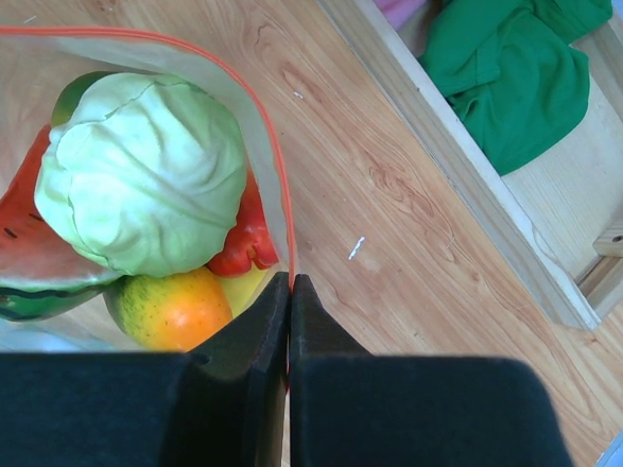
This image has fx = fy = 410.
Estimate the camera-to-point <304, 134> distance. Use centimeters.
39.1 cm
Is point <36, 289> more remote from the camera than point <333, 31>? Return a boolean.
false
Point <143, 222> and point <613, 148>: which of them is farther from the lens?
point <613, 148>
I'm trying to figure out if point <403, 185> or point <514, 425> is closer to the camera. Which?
point <514, 425>
